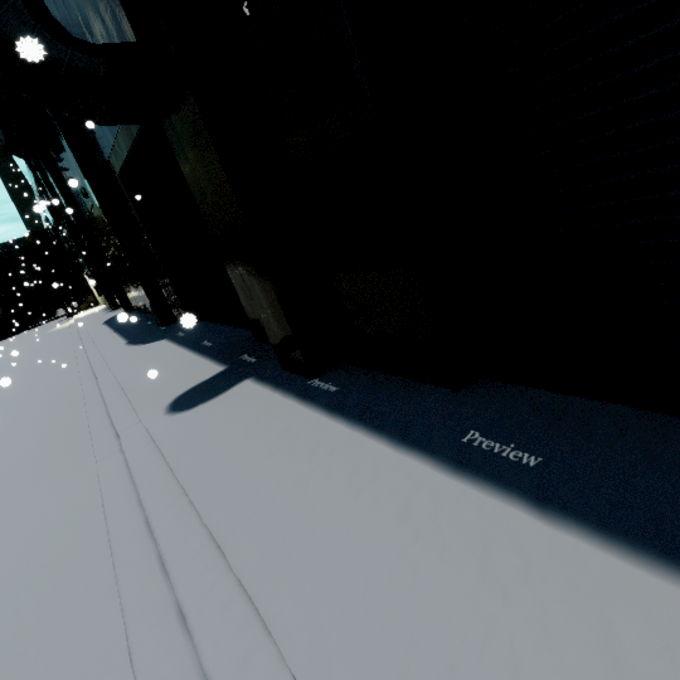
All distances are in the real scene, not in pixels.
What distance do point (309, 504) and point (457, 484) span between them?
117 cm

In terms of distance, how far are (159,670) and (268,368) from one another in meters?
4.10

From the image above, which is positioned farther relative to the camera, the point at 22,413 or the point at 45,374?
the point at 45,374

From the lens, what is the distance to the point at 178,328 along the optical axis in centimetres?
1259

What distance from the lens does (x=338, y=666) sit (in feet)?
6.95

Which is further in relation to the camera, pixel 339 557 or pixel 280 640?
pixel 339 557

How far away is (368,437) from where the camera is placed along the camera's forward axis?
3788mm

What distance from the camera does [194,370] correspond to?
25.5ft

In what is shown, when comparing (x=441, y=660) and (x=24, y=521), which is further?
(x=24, y=521)

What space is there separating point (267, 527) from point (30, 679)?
1.91m

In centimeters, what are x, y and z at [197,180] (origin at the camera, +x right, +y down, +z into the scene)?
(-237, -265, 665)

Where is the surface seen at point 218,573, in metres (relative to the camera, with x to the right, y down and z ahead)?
(-0.83, 1.61, 2.93)

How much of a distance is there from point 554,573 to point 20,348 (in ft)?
109

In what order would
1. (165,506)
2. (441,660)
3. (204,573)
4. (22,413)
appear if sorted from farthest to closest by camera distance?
(22,413), (165,506), (204,573), (441,660)

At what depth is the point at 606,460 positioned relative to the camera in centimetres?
260

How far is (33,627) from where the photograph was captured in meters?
3.56

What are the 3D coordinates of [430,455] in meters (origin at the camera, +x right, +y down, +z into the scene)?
(0.73, 0.92, 3.27)

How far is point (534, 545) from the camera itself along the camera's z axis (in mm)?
2288

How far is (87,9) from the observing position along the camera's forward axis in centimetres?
688

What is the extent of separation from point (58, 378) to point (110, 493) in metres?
10.3

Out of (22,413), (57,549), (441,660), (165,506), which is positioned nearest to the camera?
(441,660)

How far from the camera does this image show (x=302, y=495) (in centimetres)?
340

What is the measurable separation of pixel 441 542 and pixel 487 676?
2.38 ft
